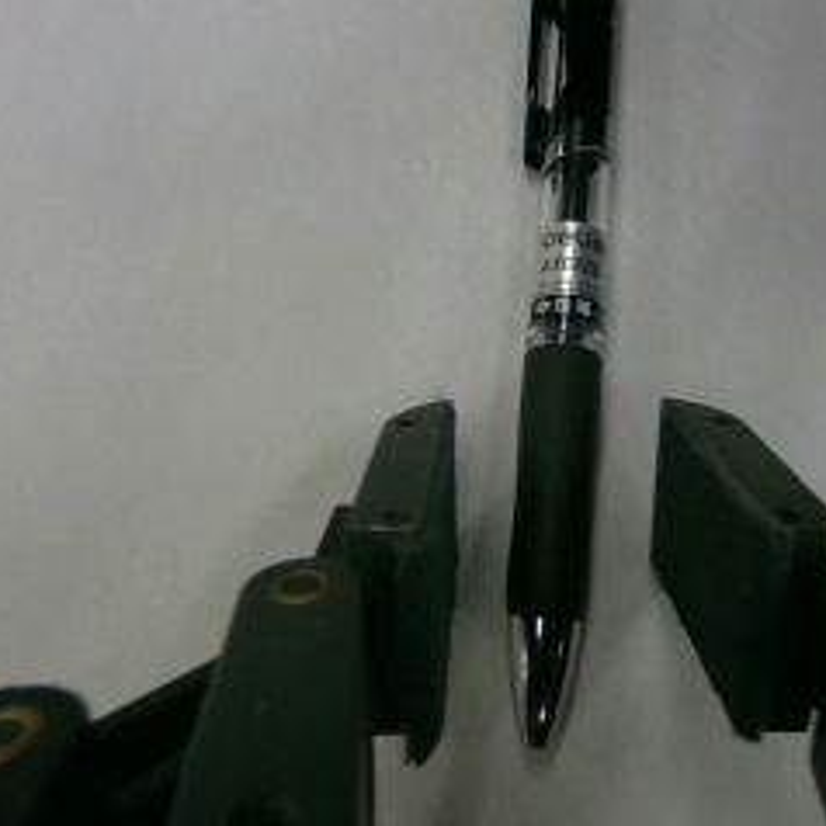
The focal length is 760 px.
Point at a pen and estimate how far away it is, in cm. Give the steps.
Position in the image: (563, 154)
Opposite edges: (526, 369), (599, 372)
Size in pixels = √((599 - 526)² + (372 - 369)²) = 73 px
Actual size ≈ 1.1 cm
Distance = focal length · actual size / size in pixels = 760 · 1.1 / 73 = 11.5 cm
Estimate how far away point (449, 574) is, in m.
0.085
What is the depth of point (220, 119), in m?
0.135
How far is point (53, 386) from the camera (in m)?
0.117
